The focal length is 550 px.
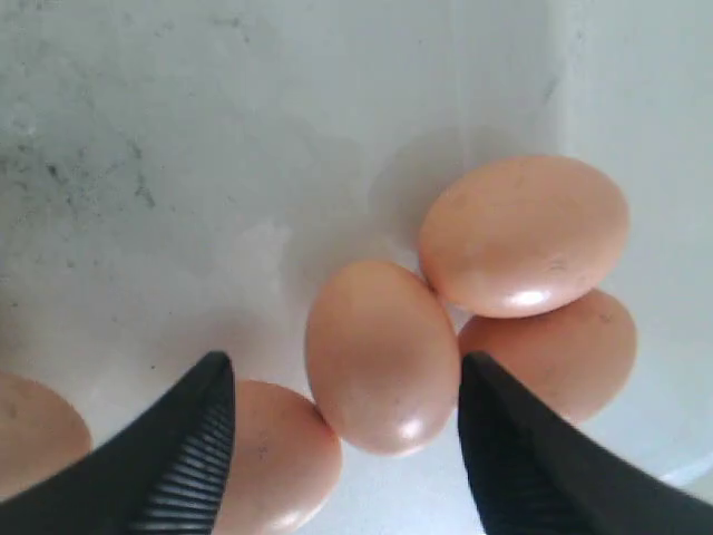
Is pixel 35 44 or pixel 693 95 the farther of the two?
pixel 693 95

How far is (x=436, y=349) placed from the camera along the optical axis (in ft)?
0.459

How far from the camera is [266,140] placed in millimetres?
152

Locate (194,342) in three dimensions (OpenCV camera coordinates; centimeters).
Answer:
(-4.8, 3.0, 16.6)

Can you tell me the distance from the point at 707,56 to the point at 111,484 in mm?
211

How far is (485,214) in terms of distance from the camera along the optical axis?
0.479ft

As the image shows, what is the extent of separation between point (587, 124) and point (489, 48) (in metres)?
0.045

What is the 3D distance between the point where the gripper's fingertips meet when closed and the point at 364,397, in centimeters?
1.8

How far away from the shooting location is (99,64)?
13.4cm

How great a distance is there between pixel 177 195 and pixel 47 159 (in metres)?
0.032

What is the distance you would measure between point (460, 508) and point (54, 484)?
19.1 centimetres

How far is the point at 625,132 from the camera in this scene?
0.186 m

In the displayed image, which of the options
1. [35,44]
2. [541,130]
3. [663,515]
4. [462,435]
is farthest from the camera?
[541,130]

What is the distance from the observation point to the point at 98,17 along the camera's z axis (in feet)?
0.428

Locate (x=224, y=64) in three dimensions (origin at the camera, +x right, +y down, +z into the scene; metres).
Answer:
(-0.033, -0.046, 0.142)

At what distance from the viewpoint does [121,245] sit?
15.0cm

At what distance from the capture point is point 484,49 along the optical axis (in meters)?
0.161

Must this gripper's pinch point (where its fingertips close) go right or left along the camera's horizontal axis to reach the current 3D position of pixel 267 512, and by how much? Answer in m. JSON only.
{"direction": "left", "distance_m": 0.022}

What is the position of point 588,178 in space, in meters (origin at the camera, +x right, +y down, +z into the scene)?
(0.063, -0.018, 0.148)

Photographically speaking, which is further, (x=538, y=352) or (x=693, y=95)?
(x=693, y=95)

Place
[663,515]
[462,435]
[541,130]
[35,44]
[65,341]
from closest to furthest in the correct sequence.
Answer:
1. [663,515]
2. [462,435]
3. [35,44]
4. [65,341]
5. [541,130]

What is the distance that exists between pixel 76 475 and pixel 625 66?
184 mm

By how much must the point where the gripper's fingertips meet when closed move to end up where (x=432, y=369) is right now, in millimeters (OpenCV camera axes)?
(20, -1, 18)

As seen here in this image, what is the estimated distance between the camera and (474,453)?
0.311ft

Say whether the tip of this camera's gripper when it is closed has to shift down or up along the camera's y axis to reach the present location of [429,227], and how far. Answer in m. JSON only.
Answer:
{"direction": "up", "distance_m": 0.037}

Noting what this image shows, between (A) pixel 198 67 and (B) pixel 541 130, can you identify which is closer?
(A) pixel 198 67
